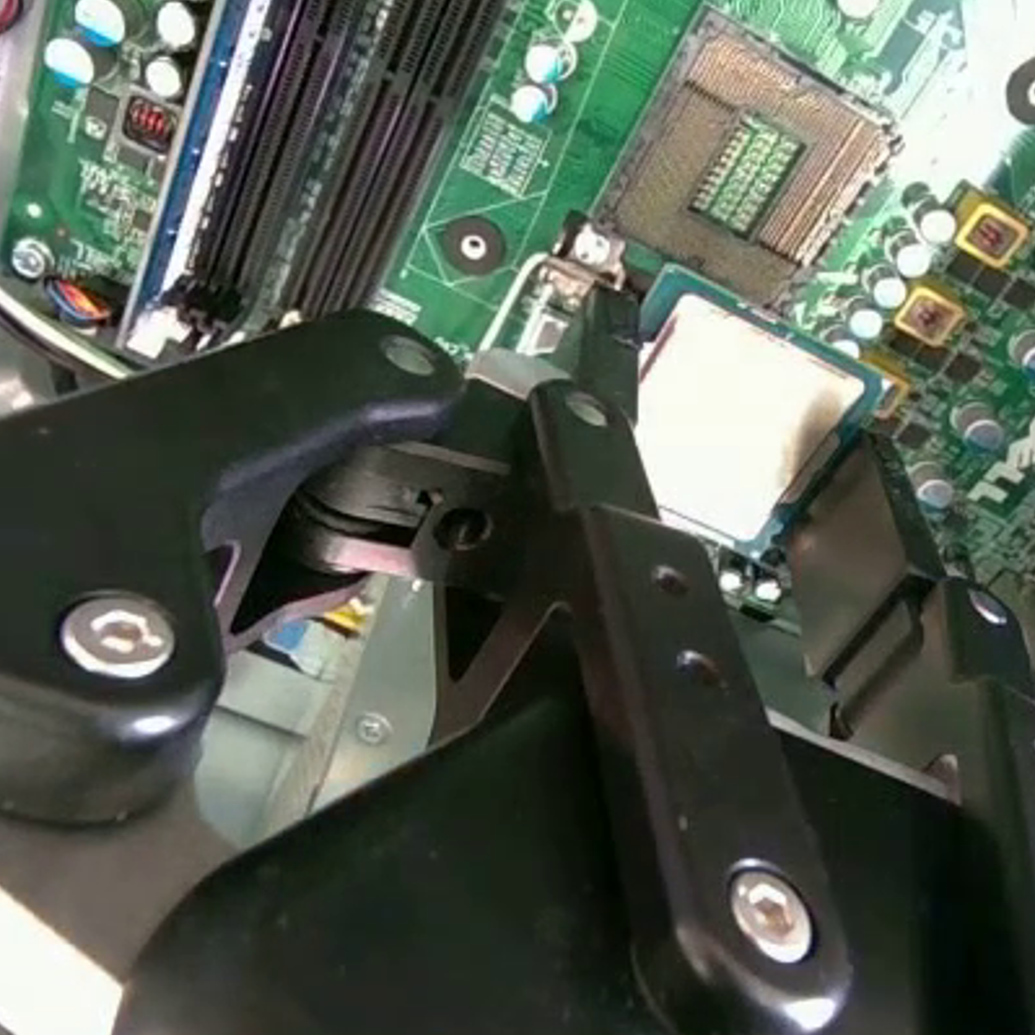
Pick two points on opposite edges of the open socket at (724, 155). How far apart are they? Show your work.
Real size ≈ 4.1 cm
Endpoints: (648, 109), (842, 226)
Size in pixels = √((842 - 648)² + (226 - 109)²) = 227 px
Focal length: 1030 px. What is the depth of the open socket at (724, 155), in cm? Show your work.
Distance = focal length × real size / size in pixels = 1030 × 4.1 / 227 = 18.6 cm
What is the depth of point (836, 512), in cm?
15.2
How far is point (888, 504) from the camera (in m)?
0.140
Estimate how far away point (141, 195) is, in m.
0.191
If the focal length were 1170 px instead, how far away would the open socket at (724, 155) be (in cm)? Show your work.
Distance = focal length × real size / size in pixels = 1170 × 4.1 / 227 = 21.1 cm
